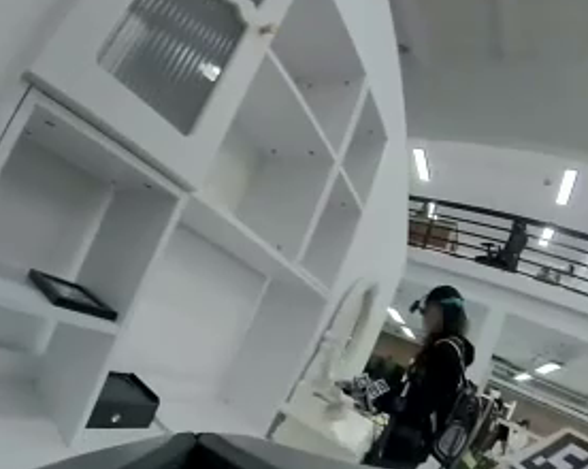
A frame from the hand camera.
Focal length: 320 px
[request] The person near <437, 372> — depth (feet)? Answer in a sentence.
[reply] Its depth is about 4.7 ft.
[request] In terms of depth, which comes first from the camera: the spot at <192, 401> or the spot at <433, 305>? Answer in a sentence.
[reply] It looks like the spot at <192, 401> is nearer.
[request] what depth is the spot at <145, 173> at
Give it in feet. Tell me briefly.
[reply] Close to 1.4 ft.
